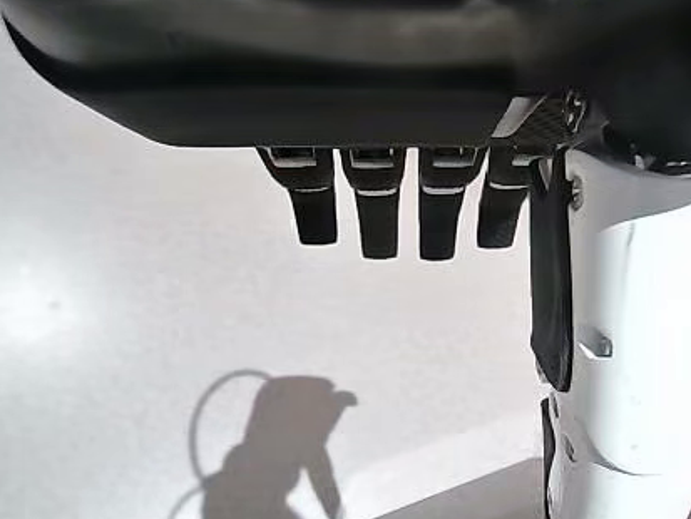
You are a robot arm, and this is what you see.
- pixel (524, 411) depth (from camera) (mm): 658
- pixel (243, 330) camera distance (mm): 656
- range to pixel (338, 462) (mm): 599
- measured depth of pixel (201, 166) (mm): 750
- nearer to lens (pixel (332, 456) / pixel (260, 240)): pixel (332, 456)
- range to pixel (0, 434) (mm): 568
